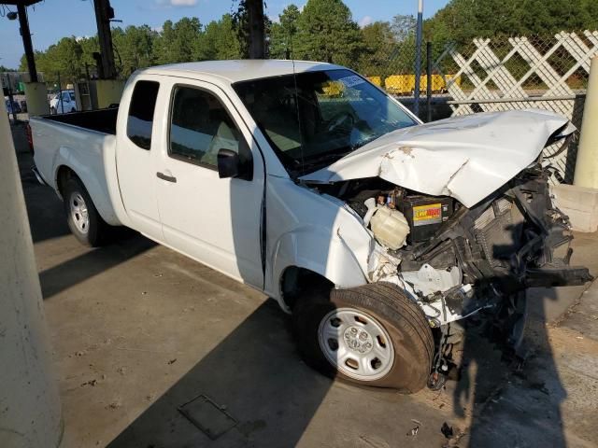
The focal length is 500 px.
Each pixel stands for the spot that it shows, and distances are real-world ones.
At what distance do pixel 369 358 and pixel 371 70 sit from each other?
696cm

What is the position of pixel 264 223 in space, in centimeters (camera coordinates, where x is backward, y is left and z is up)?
(-343, 23, 0)

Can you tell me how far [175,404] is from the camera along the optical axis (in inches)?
124

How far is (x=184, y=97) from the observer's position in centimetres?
399

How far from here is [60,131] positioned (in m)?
5.41

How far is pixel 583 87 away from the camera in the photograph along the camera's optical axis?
7.58 meters

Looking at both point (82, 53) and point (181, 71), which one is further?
point (82, 53)

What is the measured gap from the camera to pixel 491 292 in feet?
9.77

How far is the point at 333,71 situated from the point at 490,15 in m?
46.9

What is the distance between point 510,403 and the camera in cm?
309

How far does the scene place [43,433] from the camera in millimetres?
1431

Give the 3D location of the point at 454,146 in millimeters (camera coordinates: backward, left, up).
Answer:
(-3018, -938, 471)

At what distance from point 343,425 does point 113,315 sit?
2.32 metres

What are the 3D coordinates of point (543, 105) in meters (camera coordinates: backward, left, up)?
(-7.18, -3.51, 1.70)

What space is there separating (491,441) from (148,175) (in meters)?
3.23

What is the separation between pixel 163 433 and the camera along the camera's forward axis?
2904 millimetres

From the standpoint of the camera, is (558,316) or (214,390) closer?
(214,390)

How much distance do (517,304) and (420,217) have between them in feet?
2.86

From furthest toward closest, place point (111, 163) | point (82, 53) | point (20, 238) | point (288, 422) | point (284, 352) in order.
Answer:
point (82, 53) → point (111, 163) → point (284, 352) → point (288, 422) → point (20, 238)

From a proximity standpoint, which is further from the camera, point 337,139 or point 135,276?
point 135,276

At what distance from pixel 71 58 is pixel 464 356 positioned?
80.7 metres

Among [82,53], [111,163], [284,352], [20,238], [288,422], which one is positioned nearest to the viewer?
[20,238]

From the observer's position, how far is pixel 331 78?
4316mm
